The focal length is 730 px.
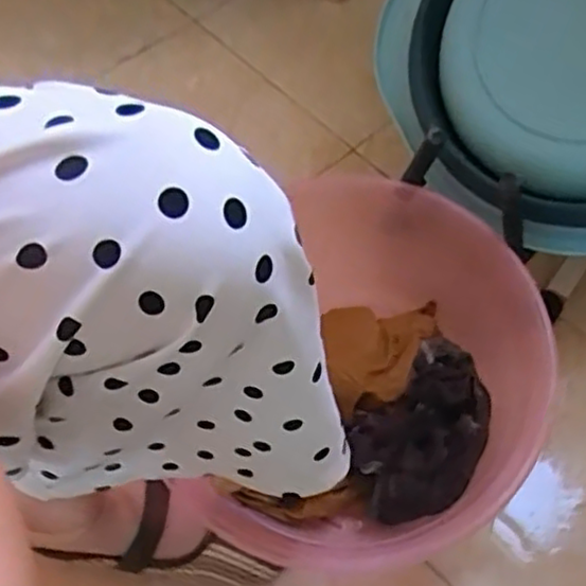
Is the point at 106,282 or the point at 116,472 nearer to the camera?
the point at 106,282

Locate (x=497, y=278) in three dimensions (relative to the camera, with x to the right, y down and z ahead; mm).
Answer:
(189, -14, 664)

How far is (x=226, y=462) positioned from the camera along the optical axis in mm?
483

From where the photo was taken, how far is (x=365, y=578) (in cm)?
62.5

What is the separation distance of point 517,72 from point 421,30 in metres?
0.150

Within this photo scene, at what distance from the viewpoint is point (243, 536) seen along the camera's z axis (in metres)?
0.559

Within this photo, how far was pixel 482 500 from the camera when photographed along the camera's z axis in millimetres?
556

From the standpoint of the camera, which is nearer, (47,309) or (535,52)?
(47,309)

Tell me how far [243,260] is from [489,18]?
0.458 metres

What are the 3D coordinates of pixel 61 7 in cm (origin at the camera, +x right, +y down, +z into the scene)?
(-29.1, -36.3, 107.5)

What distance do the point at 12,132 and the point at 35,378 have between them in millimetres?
101

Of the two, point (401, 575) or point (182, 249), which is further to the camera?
point (401, 575)

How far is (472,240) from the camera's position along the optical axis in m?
0.673

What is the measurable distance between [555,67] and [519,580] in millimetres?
447

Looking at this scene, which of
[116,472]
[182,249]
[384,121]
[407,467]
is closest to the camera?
[182,249]

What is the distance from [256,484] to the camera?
489mm

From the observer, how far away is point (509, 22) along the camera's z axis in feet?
2.124

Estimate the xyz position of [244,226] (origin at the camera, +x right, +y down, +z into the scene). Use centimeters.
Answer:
(-1.8, -2.6, 31.5)

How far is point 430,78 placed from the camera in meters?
0.740

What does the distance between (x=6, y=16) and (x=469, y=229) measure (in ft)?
2.423

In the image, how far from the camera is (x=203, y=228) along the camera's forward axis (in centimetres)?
30.7

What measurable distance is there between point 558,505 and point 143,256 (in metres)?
0.500

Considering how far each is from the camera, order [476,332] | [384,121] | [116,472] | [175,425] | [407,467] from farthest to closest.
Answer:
[384,121] > [476,332] > [407,467] > [116,472] > [175,425]
